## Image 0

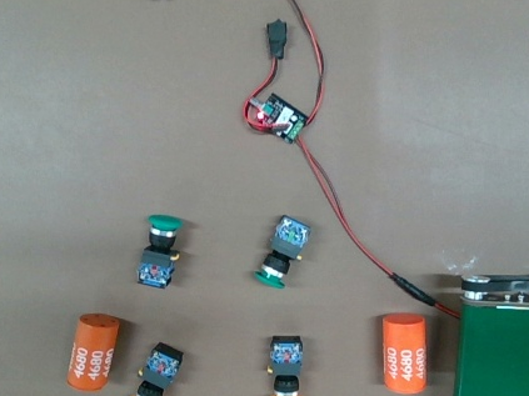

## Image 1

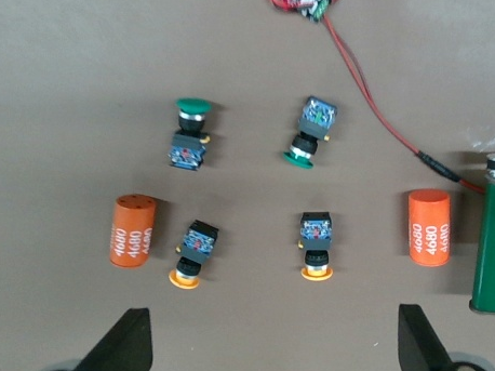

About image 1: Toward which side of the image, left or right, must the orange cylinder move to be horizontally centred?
Right
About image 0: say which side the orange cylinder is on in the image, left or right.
Left
